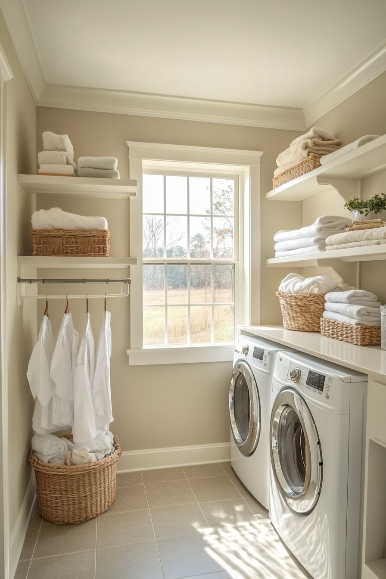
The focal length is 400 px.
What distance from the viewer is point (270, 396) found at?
2.21 metres

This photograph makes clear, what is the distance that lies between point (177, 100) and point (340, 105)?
42.4 inches

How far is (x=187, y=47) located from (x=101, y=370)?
183cm

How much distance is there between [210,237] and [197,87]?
3.33 ft

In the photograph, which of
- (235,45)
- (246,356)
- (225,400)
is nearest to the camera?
(235,45)

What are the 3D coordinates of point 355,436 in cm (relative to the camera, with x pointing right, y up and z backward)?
(63, -57, -157)

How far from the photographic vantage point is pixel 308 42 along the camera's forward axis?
211 centimetres

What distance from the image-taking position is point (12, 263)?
2.04m

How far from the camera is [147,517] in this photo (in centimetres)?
229

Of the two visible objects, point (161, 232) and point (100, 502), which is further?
point (161, 232)

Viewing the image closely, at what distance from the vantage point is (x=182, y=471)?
2.84 meters

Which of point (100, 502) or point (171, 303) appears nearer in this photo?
point (100, 502)

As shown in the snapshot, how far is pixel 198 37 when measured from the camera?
81.2 inches

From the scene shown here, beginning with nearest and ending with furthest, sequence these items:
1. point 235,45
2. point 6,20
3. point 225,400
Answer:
point 6,20 < point 235,45 < point 225,400

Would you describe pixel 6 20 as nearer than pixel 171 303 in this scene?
Yes

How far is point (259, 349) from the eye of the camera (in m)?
2.36

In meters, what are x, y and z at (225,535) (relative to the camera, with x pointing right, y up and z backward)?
(0.17, -1.30, -2.12)

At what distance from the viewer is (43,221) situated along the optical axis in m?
2.25

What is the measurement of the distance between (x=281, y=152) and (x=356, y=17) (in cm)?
111

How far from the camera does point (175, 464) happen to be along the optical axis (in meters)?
2.90

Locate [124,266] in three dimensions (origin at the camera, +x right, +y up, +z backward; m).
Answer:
(-0.47, 0.15, -2.75)

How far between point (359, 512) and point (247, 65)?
7.63 ft

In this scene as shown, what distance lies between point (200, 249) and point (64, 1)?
168 cm
